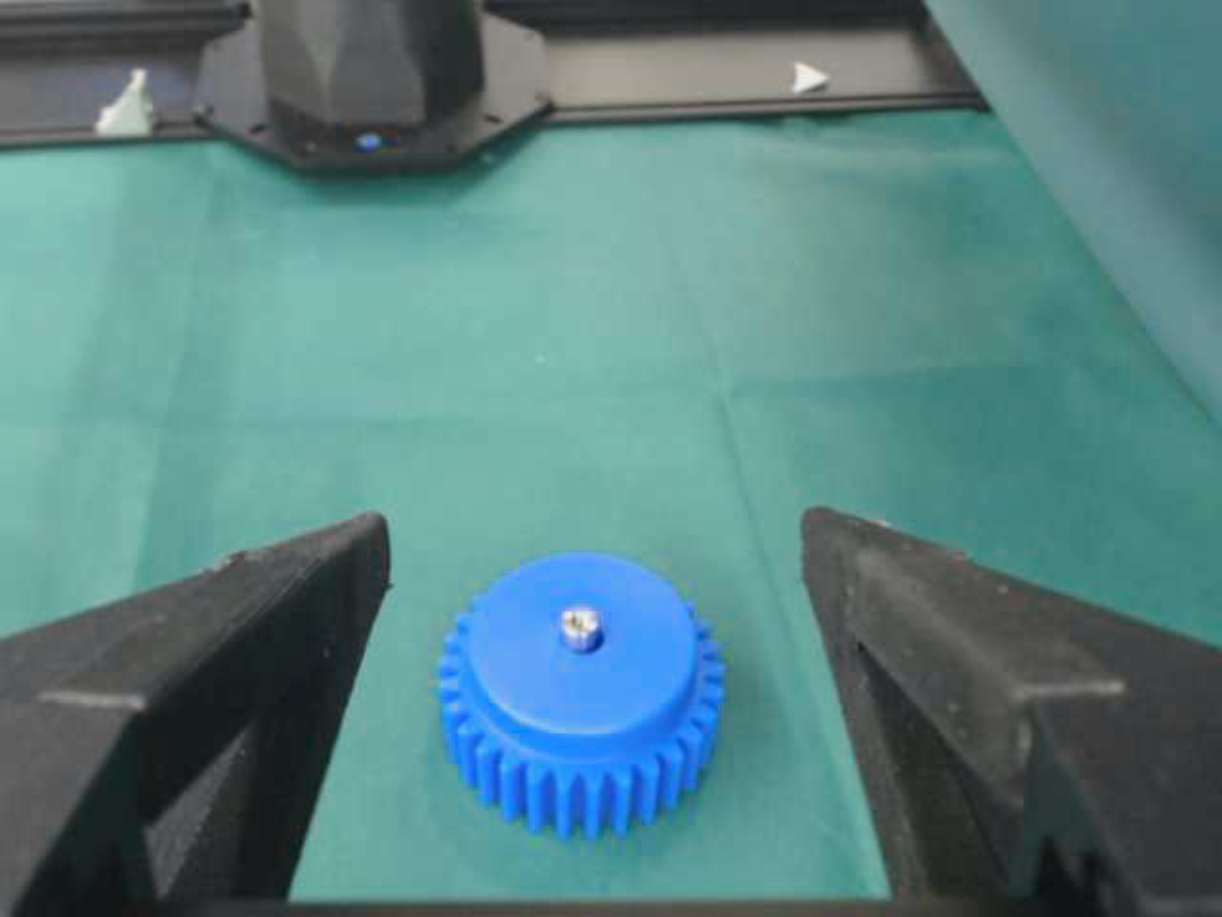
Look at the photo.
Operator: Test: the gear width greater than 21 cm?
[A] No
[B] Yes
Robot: A
